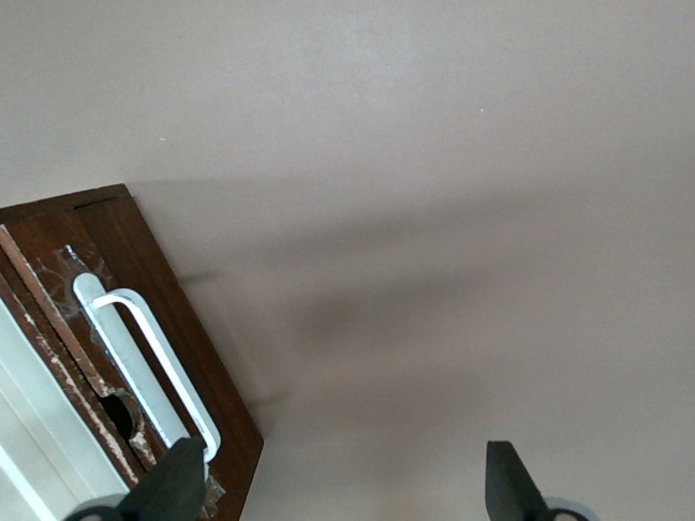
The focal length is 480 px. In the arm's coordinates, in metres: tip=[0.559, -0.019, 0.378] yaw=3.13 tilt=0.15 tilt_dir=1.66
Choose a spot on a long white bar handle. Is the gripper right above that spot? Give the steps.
Long white bar handle: pixel (107, 322)
Spot straight below the gripper: (357, 208)
Gap right in the image ≈ -0.199 m
Gap up in the image ≈ -0.055 m
Image right, in the arm's axes = (cos(yaw), sin(yaw)) = (cos(3.13), sin(3.13)) = (-1.000, 0.012)
Image up, in the arm's axes = (-sin(yaw), cos(yaw)) = (-0.012, -1.000)
Move = gap right × image right + gap up × image up = -0.199 × (-1.000, 0.012) + (-0.055) × (-0.012, -1.000) = (0.200, 0.053) m
Goal = tip + move = (0.559, -0.019) + (0.200, 0.053) = (0.759, 0.034) m
Distance to move = √(0.200² + 0.053²) = 0.207 m
Lined up (within 0.02 m)? 0.207 ≥ 0.02, so no
